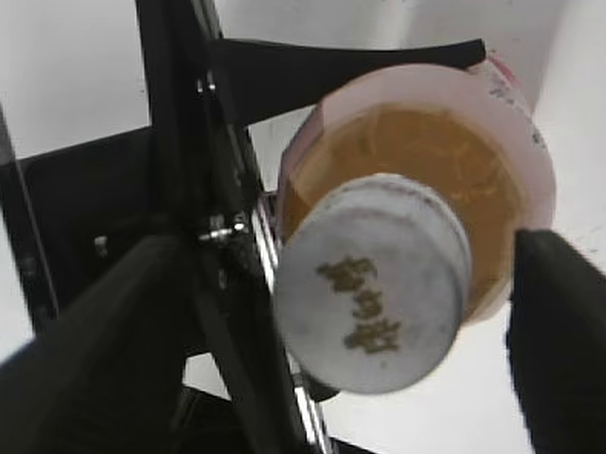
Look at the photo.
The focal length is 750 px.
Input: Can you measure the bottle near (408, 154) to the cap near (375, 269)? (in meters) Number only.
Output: 0.041
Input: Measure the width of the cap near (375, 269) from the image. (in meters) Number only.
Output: 0.027
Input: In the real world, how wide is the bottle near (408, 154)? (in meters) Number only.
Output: 0.054
